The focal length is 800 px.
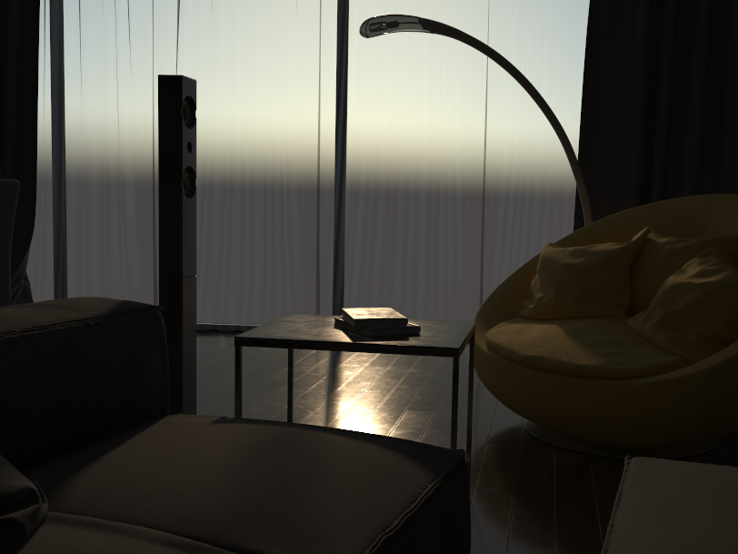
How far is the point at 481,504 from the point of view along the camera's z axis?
2.47 metres

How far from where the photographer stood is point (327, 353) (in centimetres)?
485

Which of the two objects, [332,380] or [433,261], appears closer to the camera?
[332,380]

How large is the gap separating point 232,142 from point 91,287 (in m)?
1.36

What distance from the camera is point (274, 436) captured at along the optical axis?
1694mm

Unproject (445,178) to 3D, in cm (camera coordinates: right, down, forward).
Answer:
(51, -65, 528)

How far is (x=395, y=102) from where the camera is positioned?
17.2ft

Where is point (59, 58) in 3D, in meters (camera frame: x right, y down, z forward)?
(-2.02, -1.44, 5.53)

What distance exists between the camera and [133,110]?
5.49 metres

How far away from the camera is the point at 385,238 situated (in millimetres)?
5364

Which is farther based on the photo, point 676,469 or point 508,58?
point 508,58

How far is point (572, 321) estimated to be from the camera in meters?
3.26

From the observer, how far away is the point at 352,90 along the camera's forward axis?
526cm

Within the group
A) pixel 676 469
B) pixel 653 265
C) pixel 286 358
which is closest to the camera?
pixel 676 469

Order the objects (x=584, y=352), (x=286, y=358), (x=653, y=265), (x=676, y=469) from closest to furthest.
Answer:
(x=676, y=469) < (x=584, y=352) < (x=653, y=265) < (x=286, y=358)

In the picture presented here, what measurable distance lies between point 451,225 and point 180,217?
307 centimetres

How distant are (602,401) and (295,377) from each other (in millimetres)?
1911

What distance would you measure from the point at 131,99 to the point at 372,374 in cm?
261

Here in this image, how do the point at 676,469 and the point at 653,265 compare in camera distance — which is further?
the point at 653,265

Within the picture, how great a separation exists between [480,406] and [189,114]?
1.92 m

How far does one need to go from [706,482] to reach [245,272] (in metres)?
4.29

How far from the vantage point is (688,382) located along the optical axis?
2.52 metres

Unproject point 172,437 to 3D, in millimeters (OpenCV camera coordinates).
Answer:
(-404, 331, 1715)
